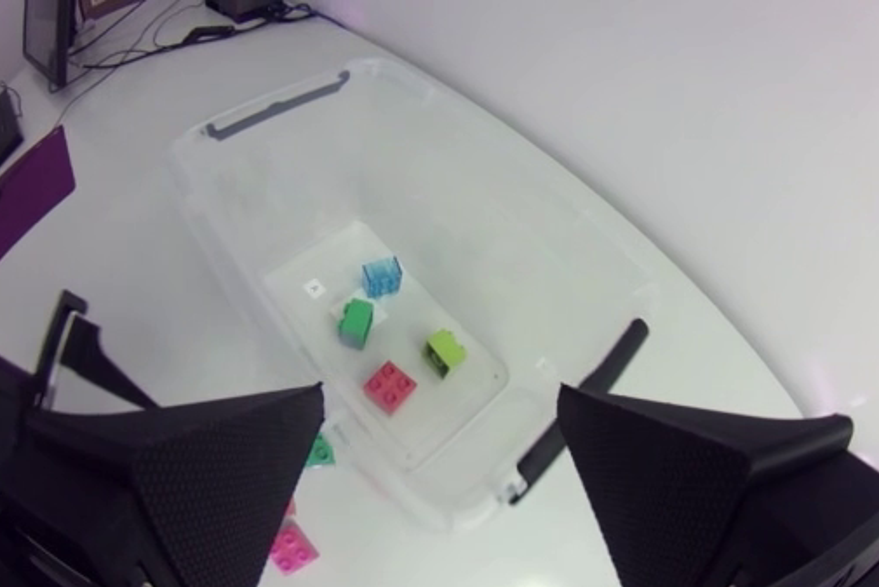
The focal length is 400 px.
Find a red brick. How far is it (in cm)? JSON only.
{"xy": [389, 384], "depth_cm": 30.9}
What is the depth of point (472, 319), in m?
0.360
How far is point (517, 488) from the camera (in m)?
0.142
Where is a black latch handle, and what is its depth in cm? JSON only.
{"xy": [615, 357], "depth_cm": 17.4}
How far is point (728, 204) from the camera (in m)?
0.387
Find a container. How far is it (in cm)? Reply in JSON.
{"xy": [429, 140], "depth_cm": 28.3}
